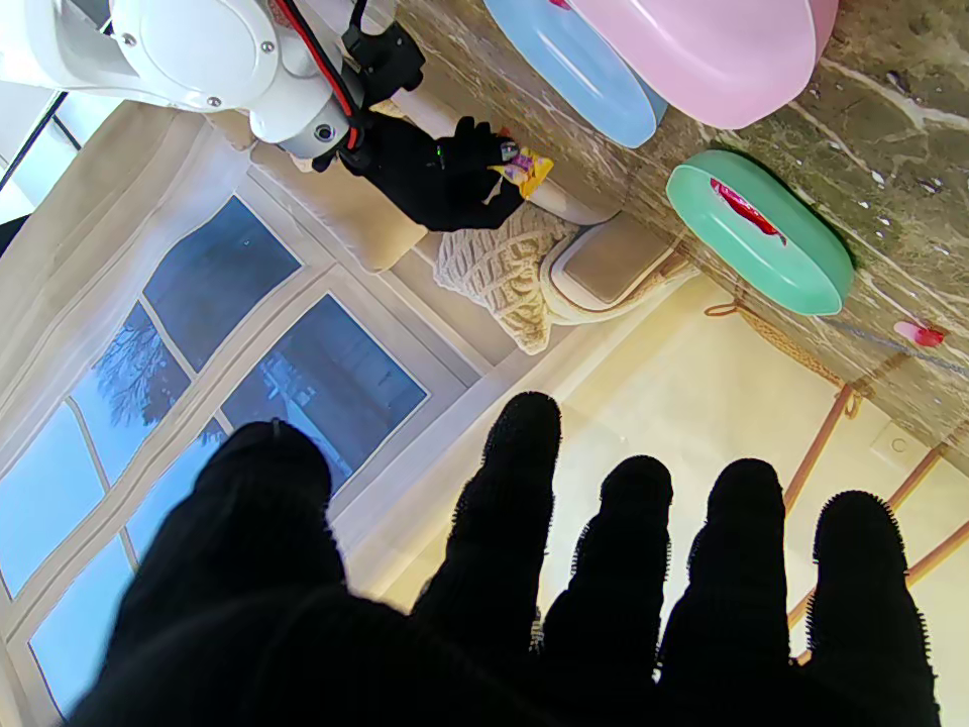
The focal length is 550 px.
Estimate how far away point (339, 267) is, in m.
0.75
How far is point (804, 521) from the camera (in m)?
0.51
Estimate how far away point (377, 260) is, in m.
0.74
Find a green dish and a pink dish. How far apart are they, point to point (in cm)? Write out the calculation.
Green dish: pixel (768, 210), depth ~ 29.1 cm
Pink dish: pixel (723, 54), depth ~ 21.7 cm
Offset across the image ~ 6.2 cm
Depth offset = 29.1 - 21.7 = 7.4 cm
Distance = sqrt(offset across the image**2 + depth offset**2) = sqrt(6.2**2 + 7.4**2) = 9.7 cm
